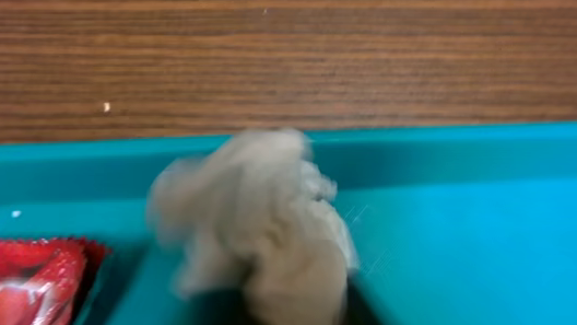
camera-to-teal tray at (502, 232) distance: 4.2 inches
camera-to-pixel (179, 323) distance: 3.9 inches
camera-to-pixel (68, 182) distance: 4.1 inches
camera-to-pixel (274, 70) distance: 4.9 inches
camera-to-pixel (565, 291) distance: 4.1 inches
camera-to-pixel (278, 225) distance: 3.4 inches
